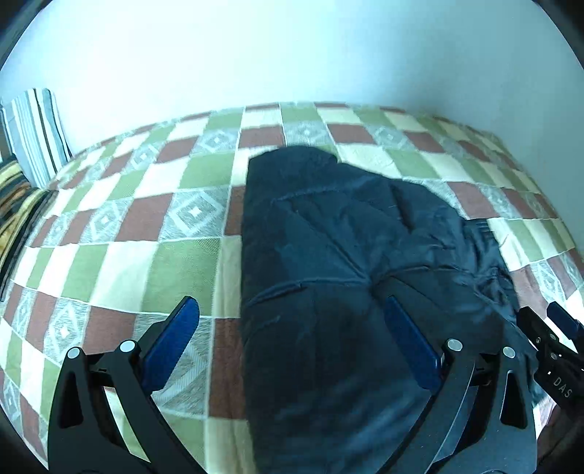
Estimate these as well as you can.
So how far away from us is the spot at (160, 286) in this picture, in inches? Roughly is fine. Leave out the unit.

9

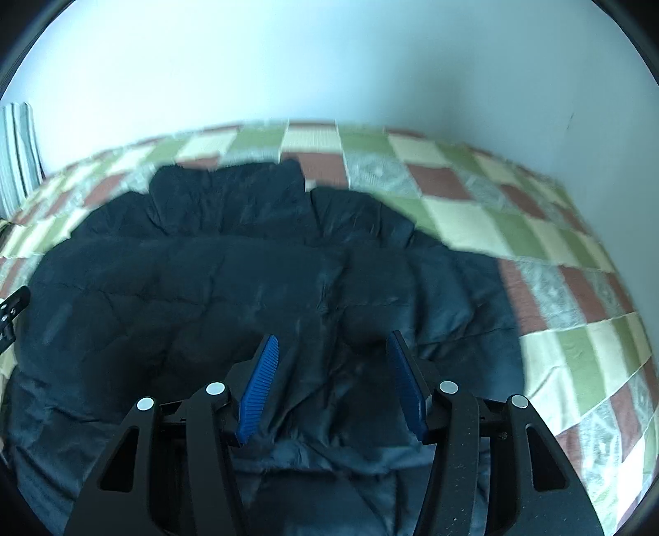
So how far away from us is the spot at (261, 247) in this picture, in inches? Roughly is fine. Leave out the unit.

7

